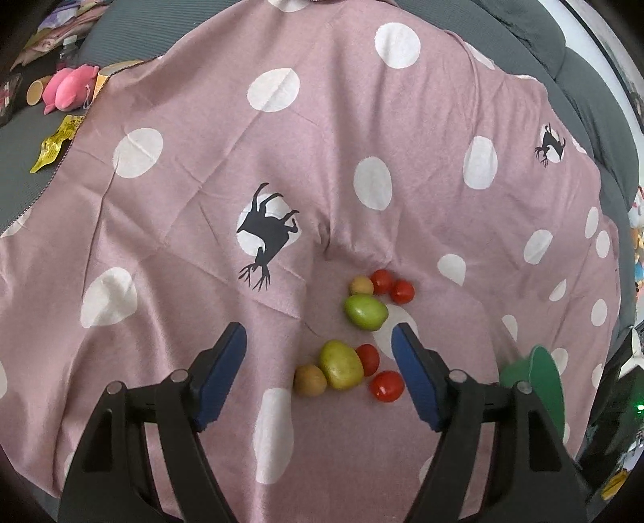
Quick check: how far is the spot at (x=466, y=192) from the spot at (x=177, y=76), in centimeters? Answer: 41.8 cm
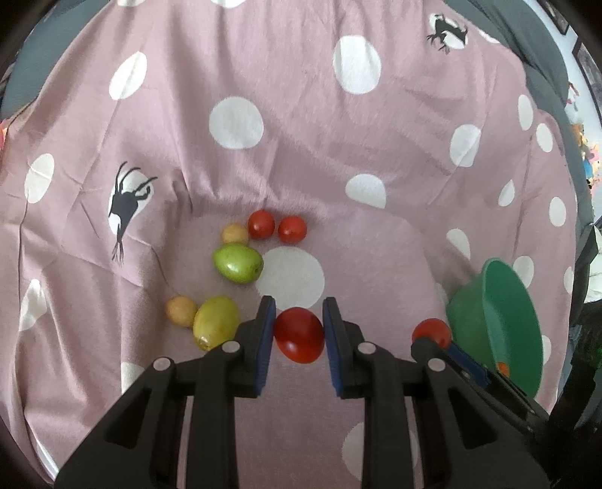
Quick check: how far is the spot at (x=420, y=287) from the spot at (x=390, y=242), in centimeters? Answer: 6.6 cm
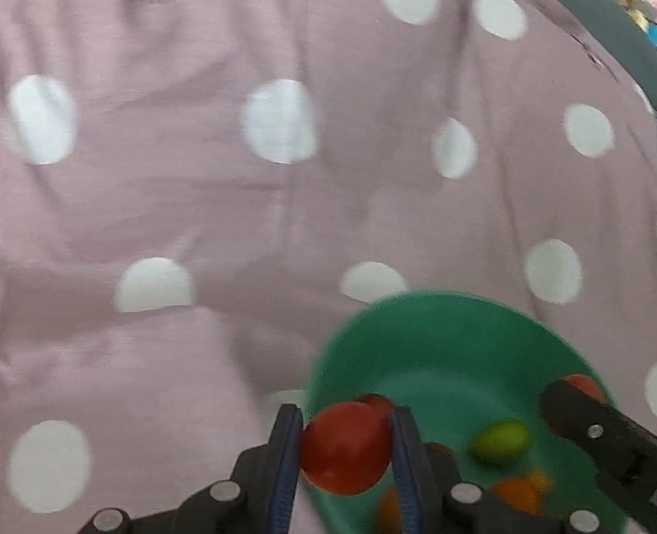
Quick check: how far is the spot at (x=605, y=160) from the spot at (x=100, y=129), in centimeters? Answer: 50.6 cm
